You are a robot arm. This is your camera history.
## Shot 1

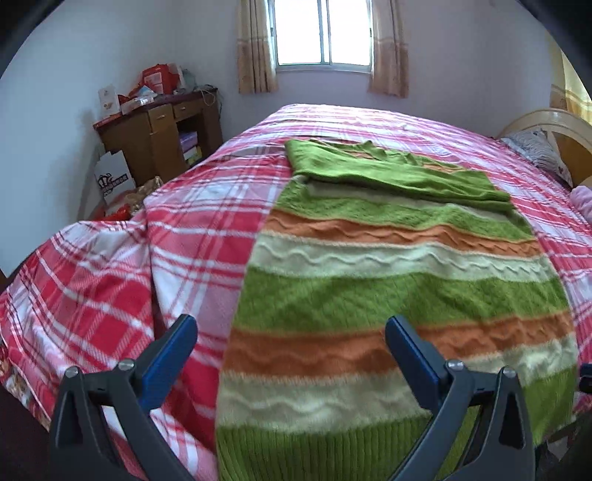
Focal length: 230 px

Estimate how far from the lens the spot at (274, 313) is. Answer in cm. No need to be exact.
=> 16 cm
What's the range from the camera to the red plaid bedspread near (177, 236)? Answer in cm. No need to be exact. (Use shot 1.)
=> 22 cm
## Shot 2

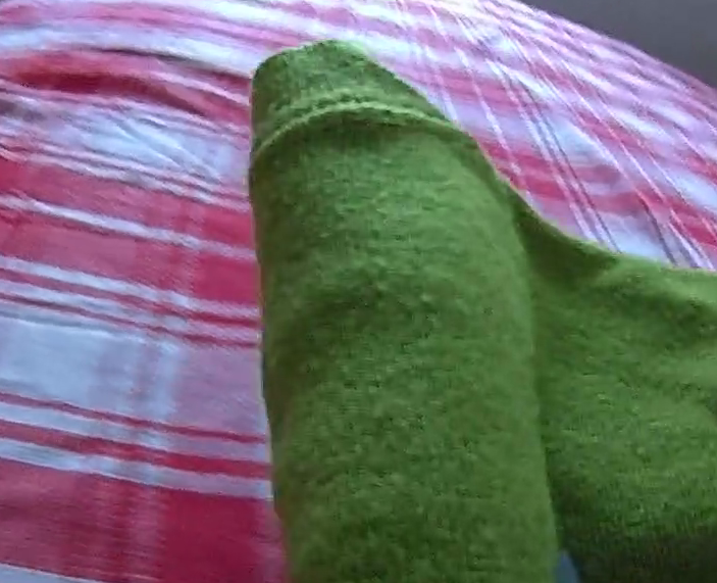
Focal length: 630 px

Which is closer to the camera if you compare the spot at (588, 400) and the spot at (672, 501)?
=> the spot at (672, 501)
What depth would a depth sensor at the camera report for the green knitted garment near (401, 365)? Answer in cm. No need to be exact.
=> 10 cm
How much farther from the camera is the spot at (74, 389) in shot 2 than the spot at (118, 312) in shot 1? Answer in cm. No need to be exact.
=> 6 cm
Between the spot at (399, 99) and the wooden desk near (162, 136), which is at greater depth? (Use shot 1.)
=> the spot at (399, 99)
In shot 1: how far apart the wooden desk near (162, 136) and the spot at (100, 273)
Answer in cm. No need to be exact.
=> 155 cm
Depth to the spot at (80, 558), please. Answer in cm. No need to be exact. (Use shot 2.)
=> 15 cm
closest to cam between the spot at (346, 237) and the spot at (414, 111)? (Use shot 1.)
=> the spot at (346, 237)
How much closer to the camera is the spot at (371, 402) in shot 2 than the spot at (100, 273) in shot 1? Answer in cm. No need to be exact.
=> 7 cm
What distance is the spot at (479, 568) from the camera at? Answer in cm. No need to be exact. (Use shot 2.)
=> 8 cm
